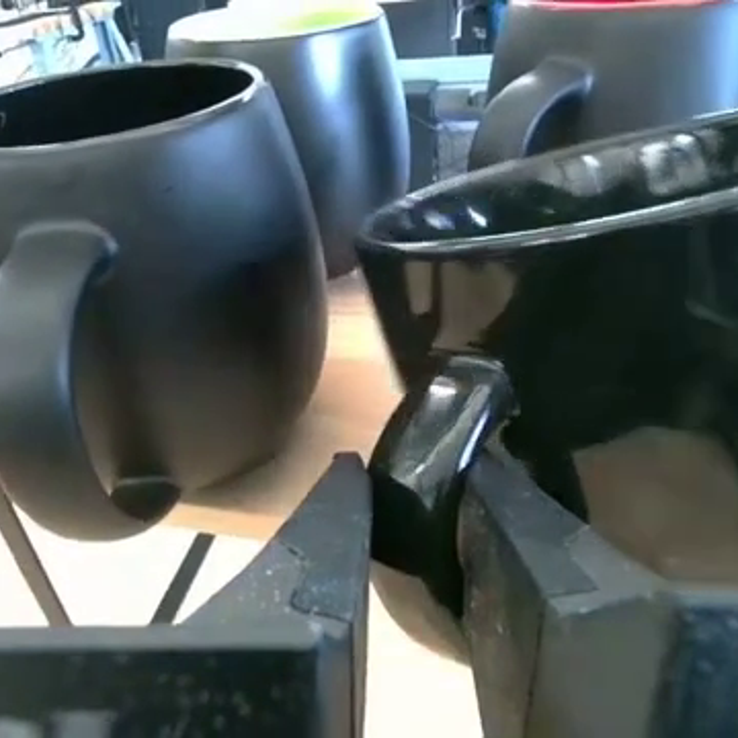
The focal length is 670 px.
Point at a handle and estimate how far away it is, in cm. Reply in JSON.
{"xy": [534, 105], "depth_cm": 19.8}
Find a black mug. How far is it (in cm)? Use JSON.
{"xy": [607, 68], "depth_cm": 19.6}
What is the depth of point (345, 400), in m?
0.230
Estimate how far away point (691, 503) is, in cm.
11.1
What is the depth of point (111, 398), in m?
0.152
